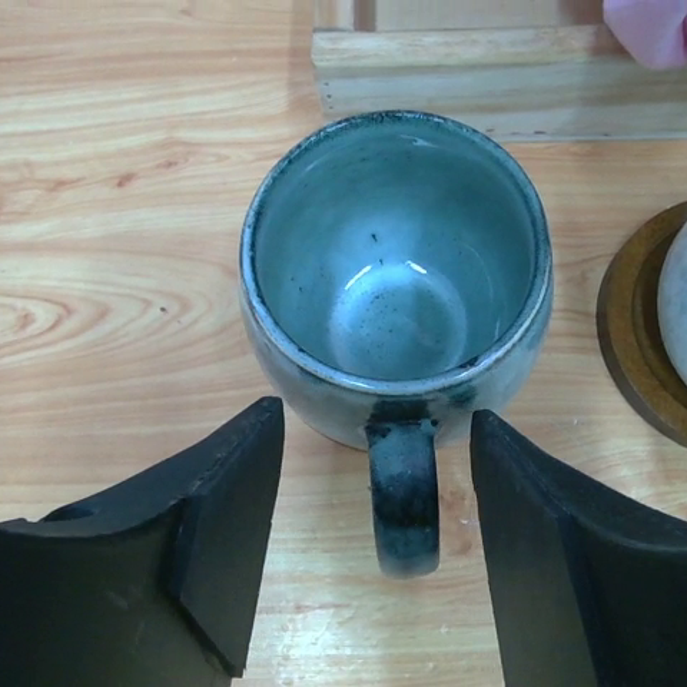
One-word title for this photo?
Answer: Mug
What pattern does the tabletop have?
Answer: The tabletop has a light wood grain pattern with some swirling lines and darker streaks.
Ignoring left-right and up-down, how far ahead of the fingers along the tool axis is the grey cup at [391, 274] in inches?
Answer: Approx. 3.2 inches.
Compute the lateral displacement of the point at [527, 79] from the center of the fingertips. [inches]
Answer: 2.2 inches right.
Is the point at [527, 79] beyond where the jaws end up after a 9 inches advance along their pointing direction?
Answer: No.
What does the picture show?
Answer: A glazed blue-green mug sits on a wood-grain table with its handle between two dark gripper fingers, near a wooden frame or tray, a pink item and a round brown base holding a pale object.
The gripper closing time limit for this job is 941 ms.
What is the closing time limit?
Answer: 941 ms
